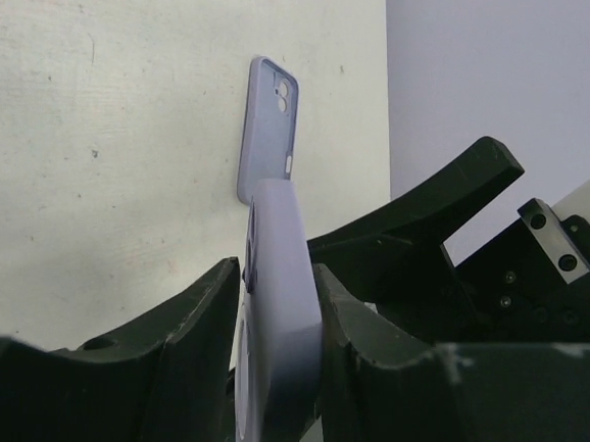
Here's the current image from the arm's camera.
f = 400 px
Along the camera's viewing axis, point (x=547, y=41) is 62.9 cm out.
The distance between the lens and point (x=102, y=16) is 26.9 cm.
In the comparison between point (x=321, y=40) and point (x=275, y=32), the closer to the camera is point (x=275, y=32).
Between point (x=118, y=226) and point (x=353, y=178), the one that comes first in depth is point (x=118, y=226).
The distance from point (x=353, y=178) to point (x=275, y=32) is 25.9 cm.
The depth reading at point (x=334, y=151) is 56.1 cm.
